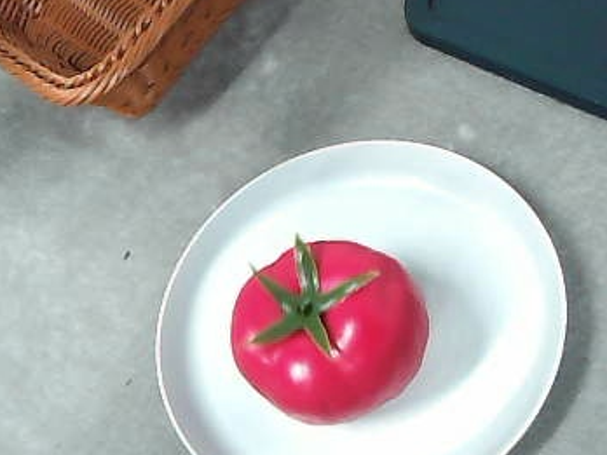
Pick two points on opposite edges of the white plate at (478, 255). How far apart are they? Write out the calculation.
Real size ≈ 18.4 cm
Edges: (173, 425), (548, 238)
Apparent size = √((548 − 173)² + (425 − 238)²) = 419 px
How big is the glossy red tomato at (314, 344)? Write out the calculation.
Real size ≈ 7.6 cm
Edges: (265, 394), (398, 261)
Apparent size = √((398 − 265)² + (394 − 261)²) = 188 px
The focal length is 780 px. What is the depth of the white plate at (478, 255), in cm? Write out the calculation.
Depth = focal length × real size / apparent size = 780 × 18.4 / 419 = 34.3 cm
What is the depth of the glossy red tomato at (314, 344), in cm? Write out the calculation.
Depth = focal length × real size / apparent size = 780 × 7.6 / 188 = 31.5 cm
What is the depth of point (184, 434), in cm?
36.2
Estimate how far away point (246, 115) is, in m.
0.445
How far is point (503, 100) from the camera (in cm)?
38.5
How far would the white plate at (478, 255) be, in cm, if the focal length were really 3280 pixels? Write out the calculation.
Depth = focal length × real size / apparent size = 3280 × 18.4 / 419 = 144.0 cm
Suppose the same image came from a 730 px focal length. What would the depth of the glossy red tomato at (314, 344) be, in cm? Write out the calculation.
Depth = focal length × real size / apparent size = 730 × 7.6 / 188 = 29.5 cm
